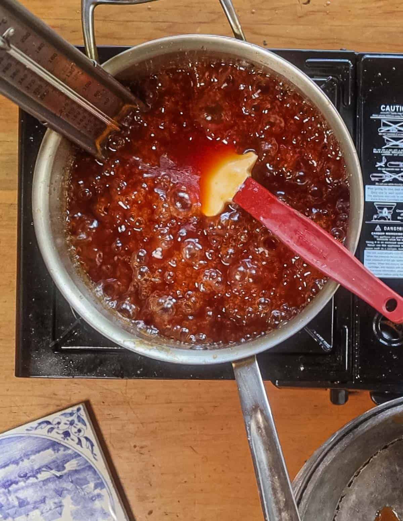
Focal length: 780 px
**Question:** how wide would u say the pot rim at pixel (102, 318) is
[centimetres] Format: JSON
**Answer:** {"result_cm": 25.4}

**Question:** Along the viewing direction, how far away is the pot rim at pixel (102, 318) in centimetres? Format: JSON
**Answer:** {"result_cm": 62.1}

